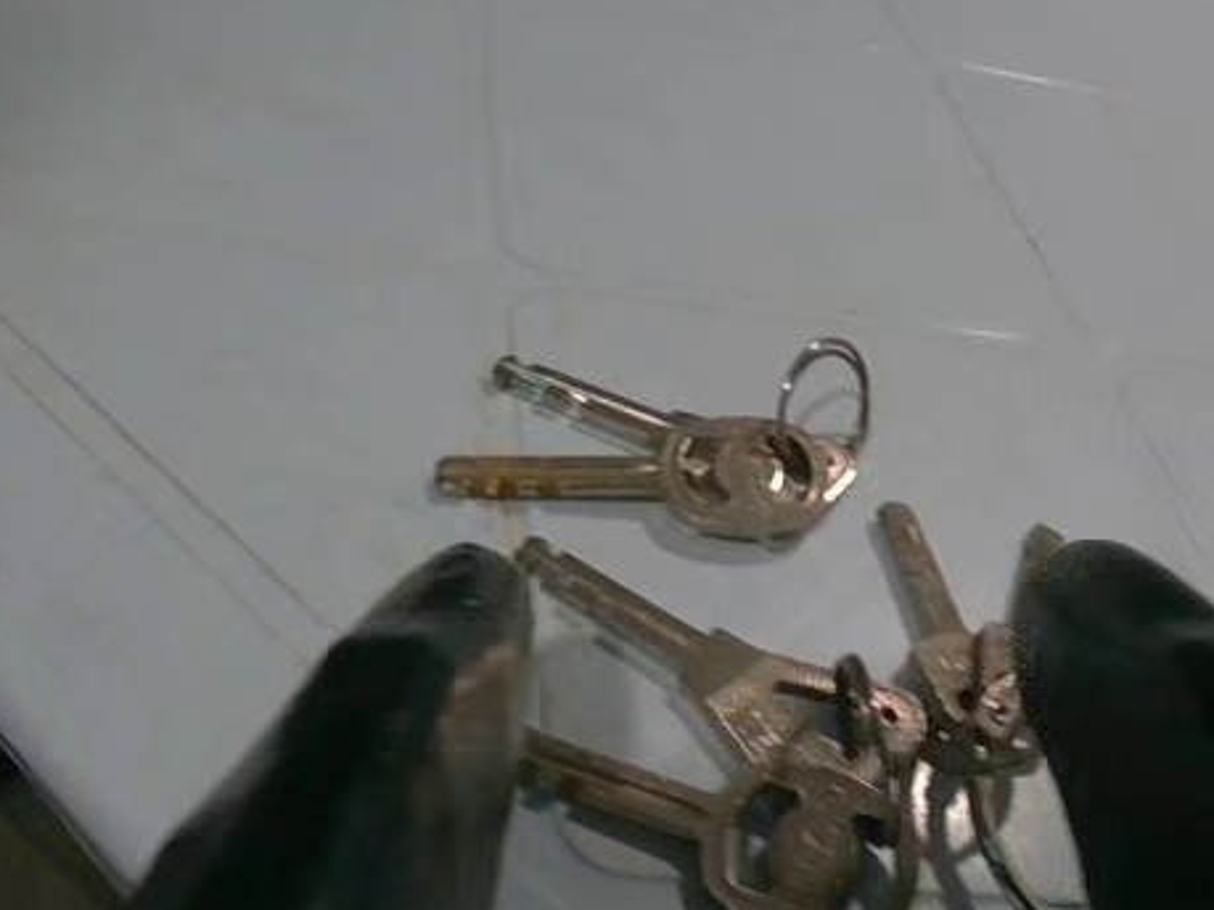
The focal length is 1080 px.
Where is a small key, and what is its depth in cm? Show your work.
Pixel: (757, 480)
Edges: (441, 462), (863, 437)
Apparent size = √((863 - 441)² + (462 - 437)²) = 423 px
Physical size ≈ 6.4 cm
Depth = focal length × physical size / apparent size = 1080 × 6.4 / 423 = 16.3 cm
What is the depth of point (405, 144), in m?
0.199
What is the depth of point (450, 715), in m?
0.075
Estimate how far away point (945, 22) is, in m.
0.280
